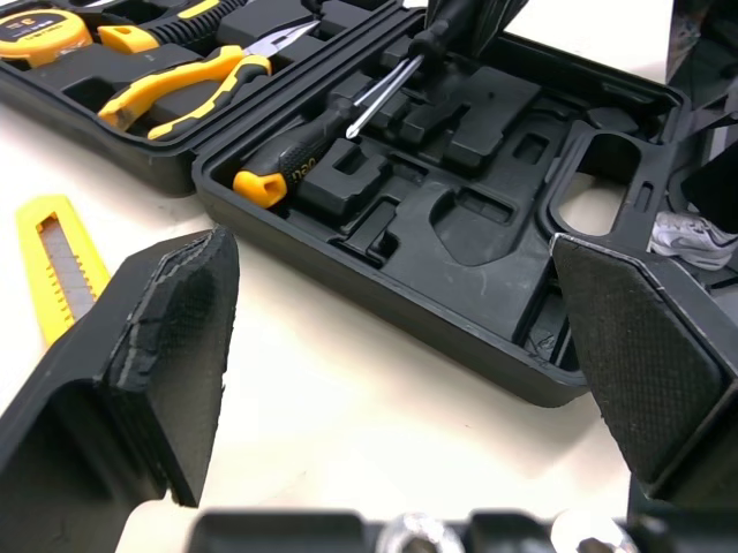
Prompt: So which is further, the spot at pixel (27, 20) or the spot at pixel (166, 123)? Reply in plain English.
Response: Depth comparison of the spot at pixel (27, 20) and the spot at pixel (166, 123): the farther is the spot at pixel (27, 20).

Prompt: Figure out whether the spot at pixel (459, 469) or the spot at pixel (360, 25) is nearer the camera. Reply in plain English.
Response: The nearer to the camera, of the spot at pixel (360, 25) and the spot at pixel (459, 469), is the spot at pixel (459, 469).

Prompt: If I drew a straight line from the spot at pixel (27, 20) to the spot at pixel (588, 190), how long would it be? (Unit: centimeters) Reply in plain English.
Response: The Euclidean distance from the spot at pixel (27, 20) to the spot at pixel (588, 190) measures 33.2 cm.

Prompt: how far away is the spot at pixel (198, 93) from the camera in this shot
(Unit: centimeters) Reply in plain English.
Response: Measured from the camera, the spot at pixel (198, 93) is 23.0 cm away.

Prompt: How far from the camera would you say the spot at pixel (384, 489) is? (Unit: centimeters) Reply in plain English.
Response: Seen from the camera, the spot at pixel (384, 489) lies at a depth of 15.4 cm.

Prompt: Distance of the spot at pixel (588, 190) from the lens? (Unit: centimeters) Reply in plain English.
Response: The depth of the spot at pixel (588, 190) is 24.9 cm.

